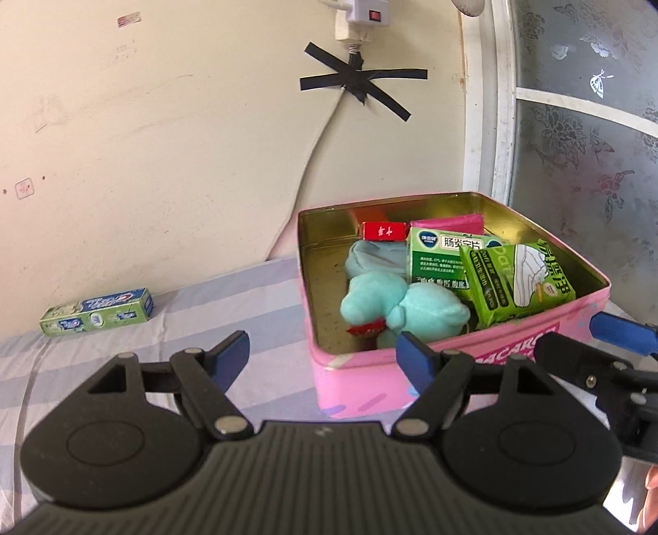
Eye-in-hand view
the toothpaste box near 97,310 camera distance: 12.8 inches.
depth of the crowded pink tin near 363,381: 7.6 inches.
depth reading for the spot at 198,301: 14.9 inches.
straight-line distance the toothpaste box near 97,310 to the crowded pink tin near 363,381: 13.8 inches.
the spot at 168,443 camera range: 2.0 inches.
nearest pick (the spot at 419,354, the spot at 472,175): The spot at 419,354.
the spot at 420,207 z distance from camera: 18.0 inches.
